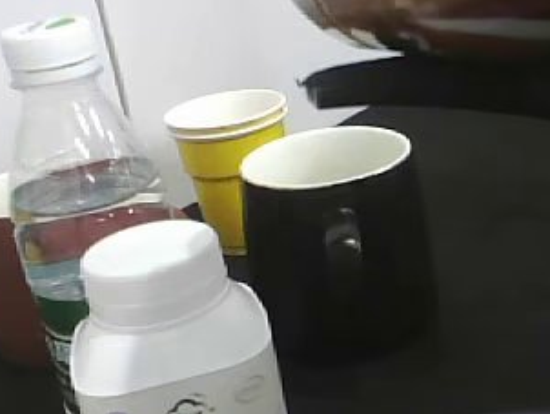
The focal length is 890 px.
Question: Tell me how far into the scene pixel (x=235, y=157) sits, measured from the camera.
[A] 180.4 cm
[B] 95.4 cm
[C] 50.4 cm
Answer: [C] 50.4 cm

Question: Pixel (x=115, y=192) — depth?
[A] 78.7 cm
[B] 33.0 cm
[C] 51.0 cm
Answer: [B] 33.0 cm

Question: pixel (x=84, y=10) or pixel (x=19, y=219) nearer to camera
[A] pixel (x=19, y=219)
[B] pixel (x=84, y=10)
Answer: [A] pixel (x=19, y=219)

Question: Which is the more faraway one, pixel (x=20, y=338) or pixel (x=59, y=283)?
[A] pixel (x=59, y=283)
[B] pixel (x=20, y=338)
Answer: [B] pixel (x=20, y=338)

